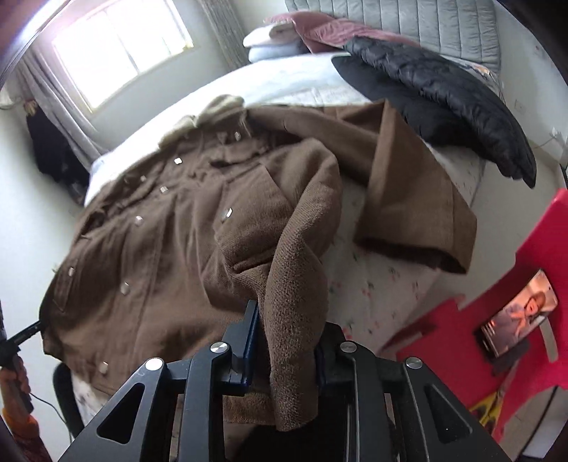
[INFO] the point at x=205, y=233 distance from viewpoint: 23 centimeters.
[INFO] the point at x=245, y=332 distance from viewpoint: 9 centimeters.
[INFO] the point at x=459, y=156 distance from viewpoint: 24 centimeters.
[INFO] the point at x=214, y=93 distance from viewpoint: 84 centimeters.
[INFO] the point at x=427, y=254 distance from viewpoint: 18 centimeters.
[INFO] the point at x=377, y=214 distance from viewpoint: 19 centimeters.
